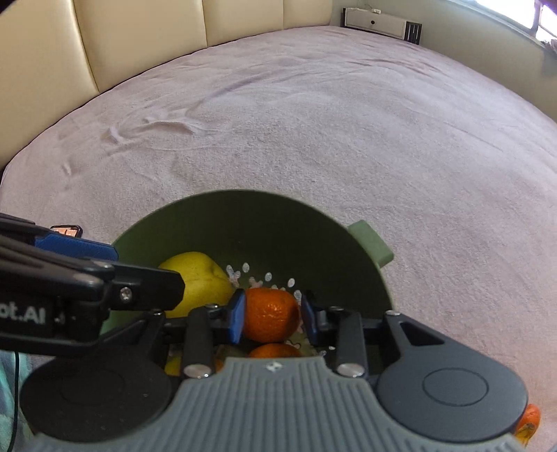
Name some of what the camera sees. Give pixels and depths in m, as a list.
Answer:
- mauve bedspread (347, 122): 0.383 m
- small orange mandarin (272, 315): 0.140 m
- dark green plastic colander (258, 229): 0.193 m

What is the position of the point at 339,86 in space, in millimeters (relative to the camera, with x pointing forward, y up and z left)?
(486, 320, -139)

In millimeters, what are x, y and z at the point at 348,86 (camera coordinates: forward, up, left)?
(489, 326, -161)

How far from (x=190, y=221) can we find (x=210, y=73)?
0.580 m

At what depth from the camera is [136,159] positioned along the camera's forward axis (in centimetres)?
34.8

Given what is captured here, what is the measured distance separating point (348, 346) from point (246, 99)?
1.579 ft

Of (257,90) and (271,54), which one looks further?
(271,54)

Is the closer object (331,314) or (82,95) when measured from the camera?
(331,314)

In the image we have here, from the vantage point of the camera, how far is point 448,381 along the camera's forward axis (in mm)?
44

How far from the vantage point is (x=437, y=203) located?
27.0 centimetres

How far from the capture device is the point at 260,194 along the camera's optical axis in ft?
0.579

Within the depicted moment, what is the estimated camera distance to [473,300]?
0.192 metres

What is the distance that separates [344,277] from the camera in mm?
160

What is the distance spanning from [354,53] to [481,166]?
2.111 ft

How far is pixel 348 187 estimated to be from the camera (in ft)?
0.942

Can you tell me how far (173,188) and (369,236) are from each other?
24.0cm

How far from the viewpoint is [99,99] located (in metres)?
0.589

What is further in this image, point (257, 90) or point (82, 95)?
point (82, 95)
